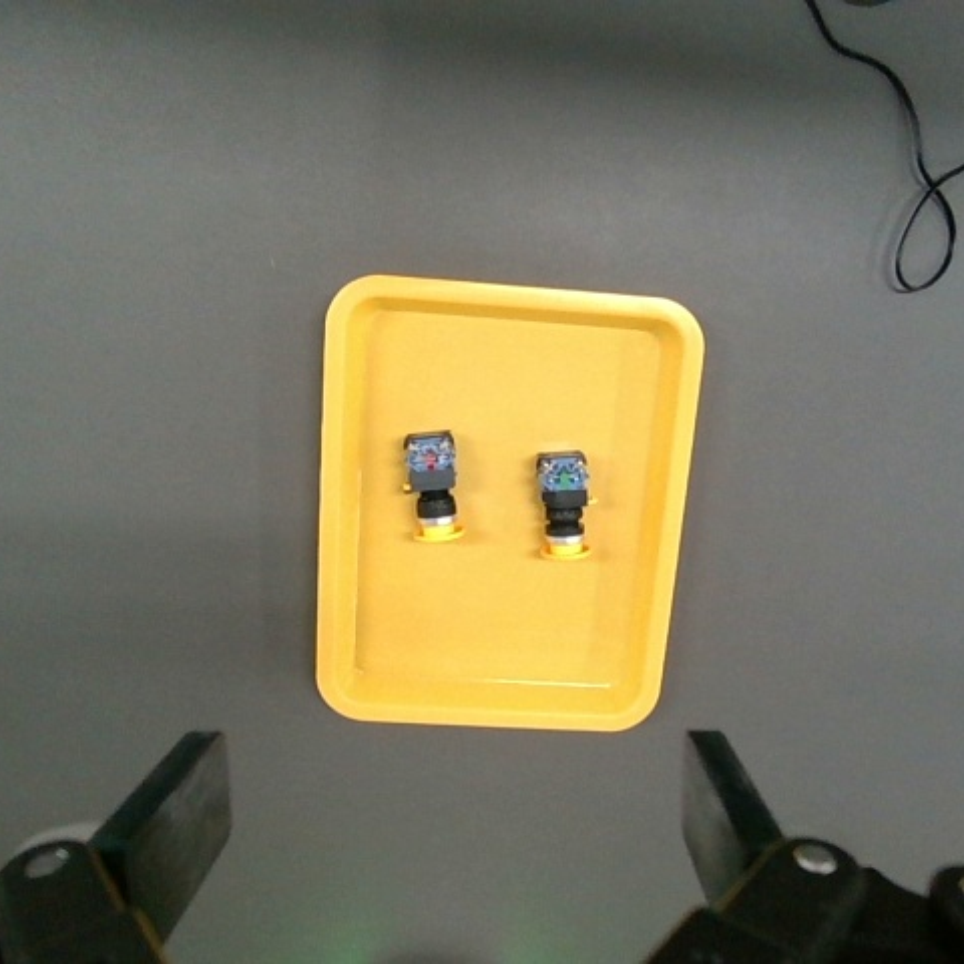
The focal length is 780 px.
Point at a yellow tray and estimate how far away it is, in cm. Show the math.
Position in the image: (474, 631)
Endpoints: (495, 724), (516, 288)
Size in pixels = sqrt((516 - 495)^2 + (724 - 288)^2) = 437 px
Physical size ≈ 33.2 cm
Depth = focal length * physical size / size in pixels = 780 * 33.2 / 437 = 59.3 cm
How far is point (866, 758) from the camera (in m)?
0.658
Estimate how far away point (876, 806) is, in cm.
66.9
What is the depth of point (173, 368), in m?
0.566
